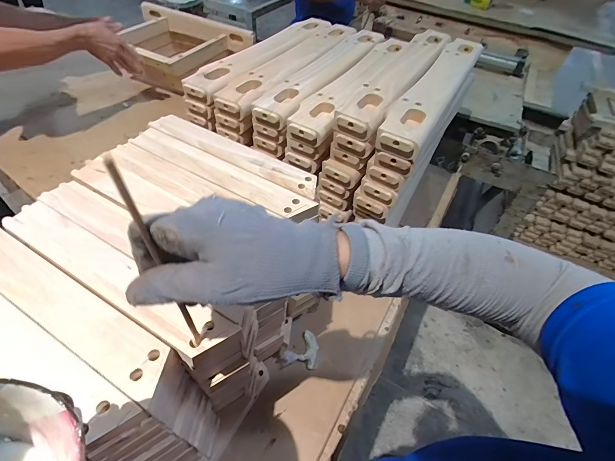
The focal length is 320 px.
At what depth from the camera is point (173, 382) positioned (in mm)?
290

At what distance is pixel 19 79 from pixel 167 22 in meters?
0.564

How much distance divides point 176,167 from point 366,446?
1.187m

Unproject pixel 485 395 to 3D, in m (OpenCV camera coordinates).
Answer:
(0.713, 0.660, 1.283)

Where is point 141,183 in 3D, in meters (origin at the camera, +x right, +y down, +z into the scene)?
(-0.206, -0.058, 0.398)

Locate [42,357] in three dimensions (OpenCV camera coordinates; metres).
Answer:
(-0.216, 0.104, 0.262)

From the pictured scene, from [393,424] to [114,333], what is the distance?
1224 mm

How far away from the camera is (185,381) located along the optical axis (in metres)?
0.316

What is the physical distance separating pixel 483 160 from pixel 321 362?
0.816m

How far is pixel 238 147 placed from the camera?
18.44 inches

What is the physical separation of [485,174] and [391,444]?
3.281 ft

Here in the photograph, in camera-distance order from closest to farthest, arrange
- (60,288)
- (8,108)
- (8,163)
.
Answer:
(60,288)
(8,163)
(8,108)

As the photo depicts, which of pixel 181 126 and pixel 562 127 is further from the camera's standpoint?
pixel 562 127

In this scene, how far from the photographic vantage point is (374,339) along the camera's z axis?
0.606 metres

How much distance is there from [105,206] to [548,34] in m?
1.962

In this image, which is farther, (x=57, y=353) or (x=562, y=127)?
(x=562, y=127)

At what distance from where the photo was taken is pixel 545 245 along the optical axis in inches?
64.80

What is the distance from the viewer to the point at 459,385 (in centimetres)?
131.0

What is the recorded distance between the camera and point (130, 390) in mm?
249

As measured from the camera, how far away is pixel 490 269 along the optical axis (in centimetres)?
23.6

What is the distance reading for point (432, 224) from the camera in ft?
2.786

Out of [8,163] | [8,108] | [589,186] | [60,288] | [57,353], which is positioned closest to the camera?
[57,353]
